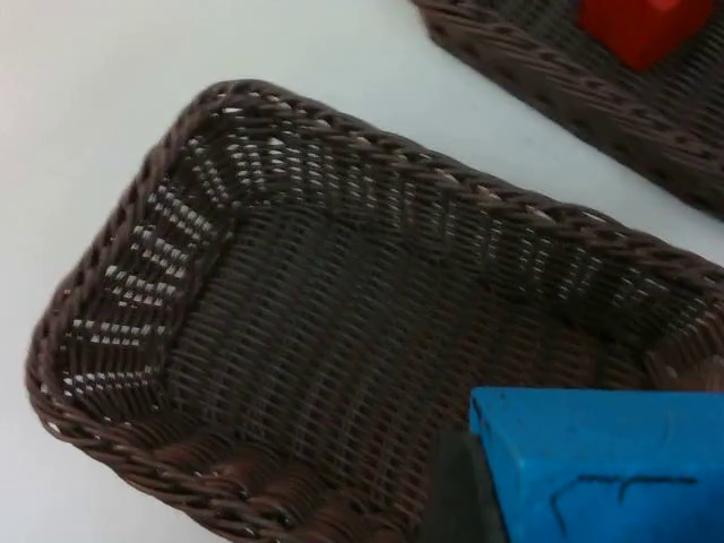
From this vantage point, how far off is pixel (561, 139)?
Approx. 39.3 centimeters.
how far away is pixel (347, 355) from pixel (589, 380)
Approx. 11.8 centimeters.
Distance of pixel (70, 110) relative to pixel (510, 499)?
Approx. 41.6 centimeters.
